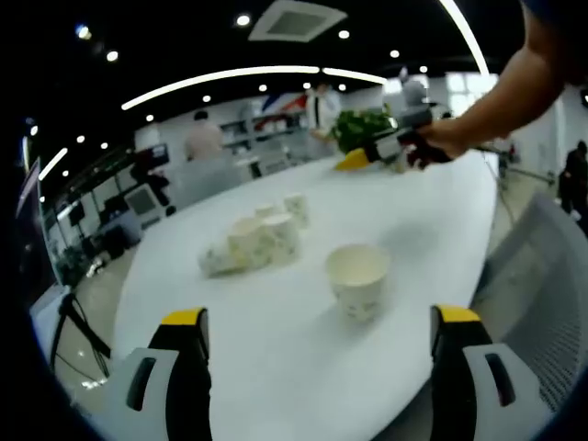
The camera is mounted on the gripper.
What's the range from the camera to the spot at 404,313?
8.5 inches
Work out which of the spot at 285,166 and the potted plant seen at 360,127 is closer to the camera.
the potted plant seen at 360,127
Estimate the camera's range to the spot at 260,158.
113.2 inches
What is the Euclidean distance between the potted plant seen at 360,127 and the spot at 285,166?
98.2 inches
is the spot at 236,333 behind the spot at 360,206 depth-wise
no
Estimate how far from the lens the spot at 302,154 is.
117.4 inches
